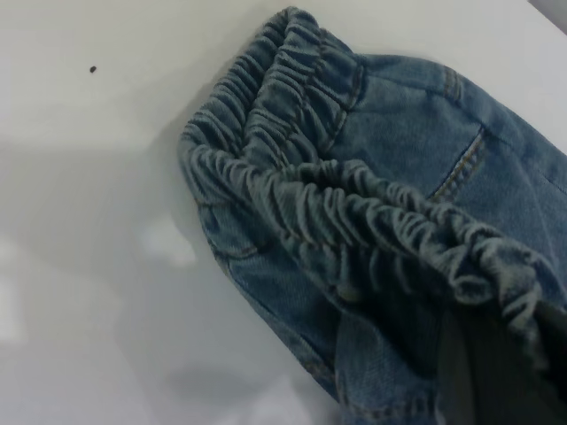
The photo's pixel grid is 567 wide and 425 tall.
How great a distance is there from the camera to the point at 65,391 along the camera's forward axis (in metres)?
0.211

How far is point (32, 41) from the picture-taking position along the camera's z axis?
22.9 centimetres

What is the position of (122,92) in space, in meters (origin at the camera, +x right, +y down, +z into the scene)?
(-0.073, -0.056, 0.241)

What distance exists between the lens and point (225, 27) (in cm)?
26.7

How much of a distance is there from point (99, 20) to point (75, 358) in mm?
145

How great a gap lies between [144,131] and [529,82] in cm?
24.6

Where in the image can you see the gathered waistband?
[354,204]

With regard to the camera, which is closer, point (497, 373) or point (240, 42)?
point (497, 373)

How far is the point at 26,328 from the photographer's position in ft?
0.685

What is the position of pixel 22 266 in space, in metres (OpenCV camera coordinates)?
(-0.103, 0.019, 0.212)

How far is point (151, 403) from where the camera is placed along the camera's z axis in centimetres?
22.2

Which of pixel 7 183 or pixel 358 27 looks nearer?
pixel 7 183

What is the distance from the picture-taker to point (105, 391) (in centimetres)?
21.6

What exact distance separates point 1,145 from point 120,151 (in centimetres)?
4.5

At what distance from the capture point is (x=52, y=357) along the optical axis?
0.211m

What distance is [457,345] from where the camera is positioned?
0.366ft

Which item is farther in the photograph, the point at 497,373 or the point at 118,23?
the point at 118,23

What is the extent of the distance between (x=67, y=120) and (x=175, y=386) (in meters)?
0.120
